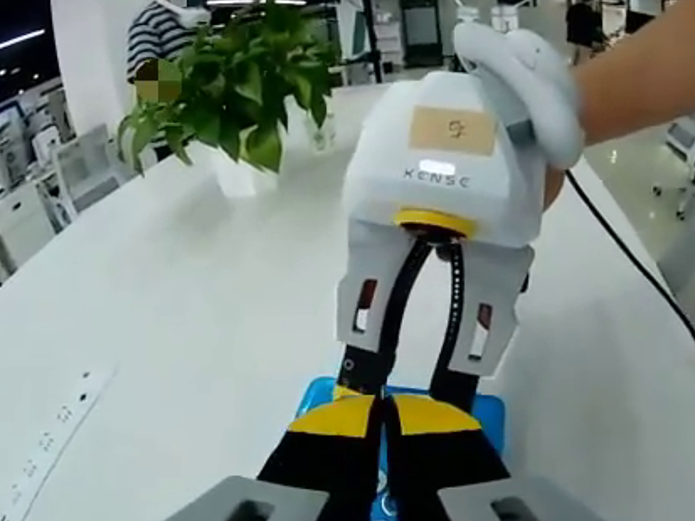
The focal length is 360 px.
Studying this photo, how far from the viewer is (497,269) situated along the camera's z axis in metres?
0.149

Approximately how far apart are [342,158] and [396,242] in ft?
1.911

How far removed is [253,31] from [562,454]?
66.0 cm

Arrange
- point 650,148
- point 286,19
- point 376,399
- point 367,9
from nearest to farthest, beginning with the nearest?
point 376,399, point 286,19, point 367,9, point 650,148

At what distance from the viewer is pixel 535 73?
0.084 metres

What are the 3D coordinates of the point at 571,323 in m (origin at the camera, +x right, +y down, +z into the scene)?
(0.201, 0.061, 0.274)

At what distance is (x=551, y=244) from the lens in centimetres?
37.1

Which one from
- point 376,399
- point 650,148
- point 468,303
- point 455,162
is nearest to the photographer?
point 455,162

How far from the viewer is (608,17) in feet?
11.119

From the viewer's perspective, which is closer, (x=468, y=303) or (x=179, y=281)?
(x=468, y=303)

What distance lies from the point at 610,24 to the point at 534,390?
6238 mm

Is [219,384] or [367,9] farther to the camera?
[367,9]

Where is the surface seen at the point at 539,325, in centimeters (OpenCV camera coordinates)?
(17.1, 6.1, 28.3)

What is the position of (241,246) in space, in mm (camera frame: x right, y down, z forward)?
(-150, -19, 487)

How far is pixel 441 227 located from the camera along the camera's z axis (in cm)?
10.4

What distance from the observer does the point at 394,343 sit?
0.556 ft

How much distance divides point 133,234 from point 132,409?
42.3cm

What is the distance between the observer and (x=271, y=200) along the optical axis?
1.953 feet

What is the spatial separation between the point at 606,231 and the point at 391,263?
368 millimetres

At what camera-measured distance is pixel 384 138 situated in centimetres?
10.2

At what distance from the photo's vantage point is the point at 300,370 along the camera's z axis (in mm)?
297

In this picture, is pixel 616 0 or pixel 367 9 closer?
pixel 367 9

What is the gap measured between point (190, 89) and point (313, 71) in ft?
0.638
